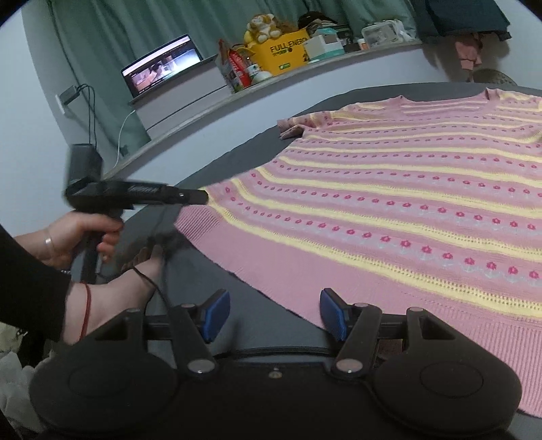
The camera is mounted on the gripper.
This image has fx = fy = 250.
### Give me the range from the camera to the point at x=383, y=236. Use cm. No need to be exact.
That's 18 cm.

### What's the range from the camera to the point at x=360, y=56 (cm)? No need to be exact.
83 cm from the camera.

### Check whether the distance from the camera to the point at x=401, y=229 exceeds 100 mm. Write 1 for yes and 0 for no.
1

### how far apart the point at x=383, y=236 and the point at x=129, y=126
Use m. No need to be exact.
Looks like 1.24 m.

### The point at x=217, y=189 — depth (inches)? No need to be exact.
Looks like 15 in.

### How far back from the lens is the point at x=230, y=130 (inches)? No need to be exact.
Looks like 29 in.

